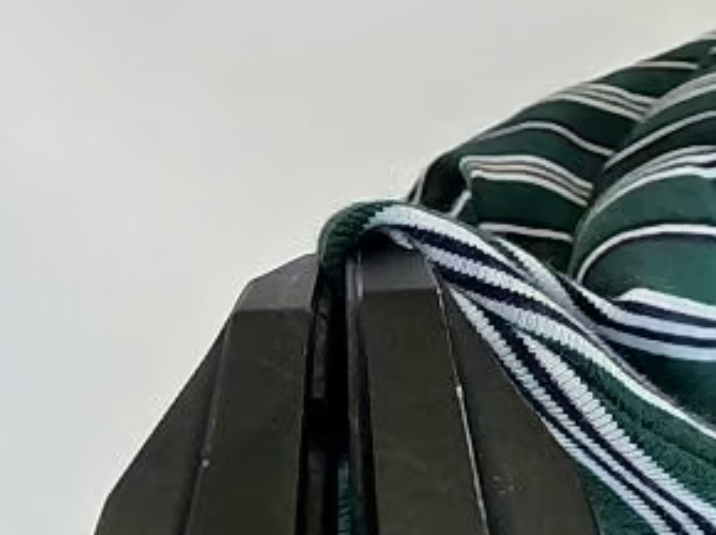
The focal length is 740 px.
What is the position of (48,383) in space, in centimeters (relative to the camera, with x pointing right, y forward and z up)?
(-8.4, 19.8, -3.2)

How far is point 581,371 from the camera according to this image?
9.5 cm

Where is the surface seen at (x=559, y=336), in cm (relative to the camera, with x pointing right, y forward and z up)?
(2.4, 9.5, -0.8)

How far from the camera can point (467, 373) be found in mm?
70

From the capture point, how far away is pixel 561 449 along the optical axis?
0.064 m

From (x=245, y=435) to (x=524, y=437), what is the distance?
23mm

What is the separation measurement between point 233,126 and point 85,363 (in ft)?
0.345

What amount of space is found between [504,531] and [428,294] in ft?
0.090

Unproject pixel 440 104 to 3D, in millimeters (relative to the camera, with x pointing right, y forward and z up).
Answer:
(29, 271, 59)

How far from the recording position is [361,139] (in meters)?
0.260

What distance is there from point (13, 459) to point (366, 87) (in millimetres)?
175

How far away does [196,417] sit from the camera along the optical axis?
0.066m

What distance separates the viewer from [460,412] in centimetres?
6.6

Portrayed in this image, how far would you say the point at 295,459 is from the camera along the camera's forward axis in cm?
6.2

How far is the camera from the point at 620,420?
0.096 metres

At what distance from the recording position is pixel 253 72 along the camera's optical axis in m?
0.284
